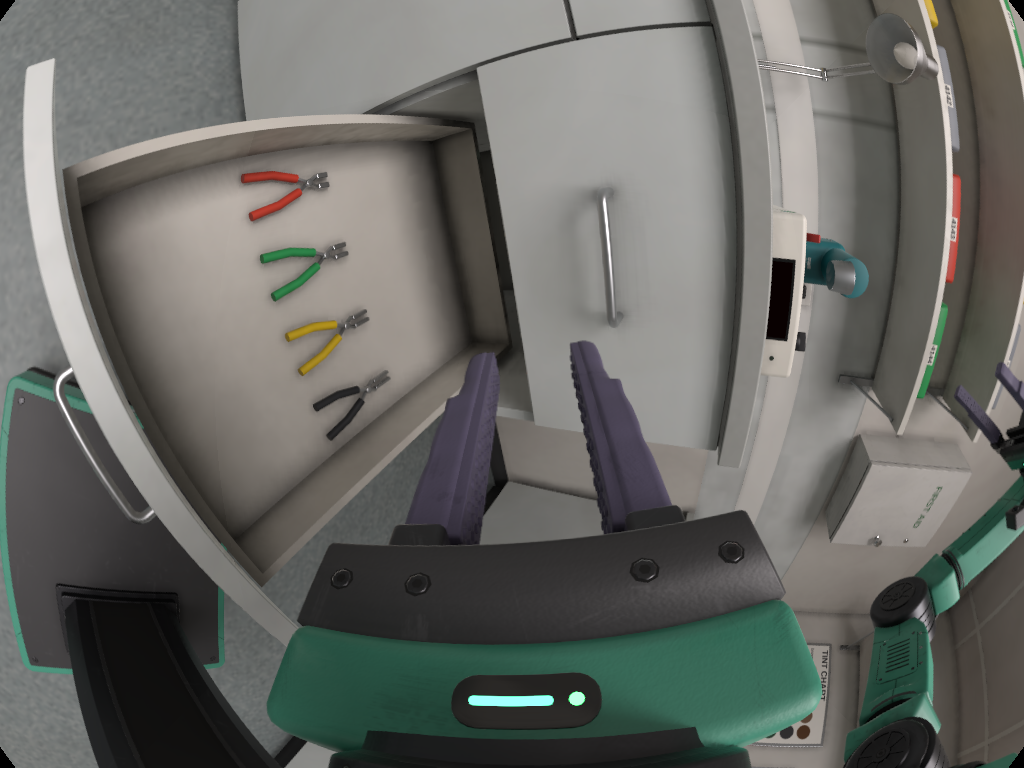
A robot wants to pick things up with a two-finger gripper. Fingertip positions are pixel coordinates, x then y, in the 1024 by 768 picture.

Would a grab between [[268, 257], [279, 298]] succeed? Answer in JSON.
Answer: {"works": false, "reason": "too_narrow"}

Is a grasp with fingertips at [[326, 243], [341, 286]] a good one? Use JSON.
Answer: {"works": false, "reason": "slips"}

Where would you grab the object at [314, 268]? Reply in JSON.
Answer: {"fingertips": [[302, 239], [315, 286]]}

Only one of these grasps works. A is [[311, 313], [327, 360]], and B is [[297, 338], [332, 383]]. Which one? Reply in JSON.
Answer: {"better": "A", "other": "finger_hits_object"}

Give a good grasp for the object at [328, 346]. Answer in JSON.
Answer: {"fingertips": [[316, 307], [336, 357]]}

